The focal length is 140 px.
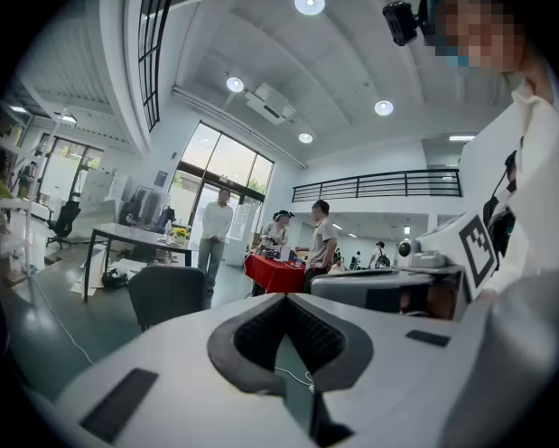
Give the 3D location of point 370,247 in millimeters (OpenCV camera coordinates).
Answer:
(4094, 1084, 5376)

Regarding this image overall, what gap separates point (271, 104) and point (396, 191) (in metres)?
4.660

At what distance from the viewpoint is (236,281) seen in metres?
2.723

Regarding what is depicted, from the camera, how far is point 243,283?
8.901 feet

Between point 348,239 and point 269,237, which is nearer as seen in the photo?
point 269,237

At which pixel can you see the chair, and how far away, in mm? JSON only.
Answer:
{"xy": [170, 296], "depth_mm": 552}

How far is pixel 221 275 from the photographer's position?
2.809 meters

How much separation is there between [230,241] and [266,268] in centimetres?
260.7

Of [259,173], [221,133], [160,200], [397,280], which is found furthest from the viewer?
[259,173]

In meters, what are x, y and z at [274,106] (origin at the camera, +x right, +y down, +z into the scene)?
(-0.168, -3.738, 3.517)

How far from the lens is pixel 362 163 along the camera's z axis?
419.3cm

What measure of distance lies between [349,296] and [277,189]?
619.4cm

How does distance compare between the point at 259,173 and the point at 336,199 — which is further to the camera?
the point at 259,173

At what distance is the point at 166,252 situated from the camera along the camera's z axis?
103.89 inches

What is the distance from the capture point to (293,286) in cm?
153.7

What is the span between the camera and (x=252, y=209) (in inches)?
167.98

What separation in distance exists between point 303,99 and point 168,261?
6.375 meters

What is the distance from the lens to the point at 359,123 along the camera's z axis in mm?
4060
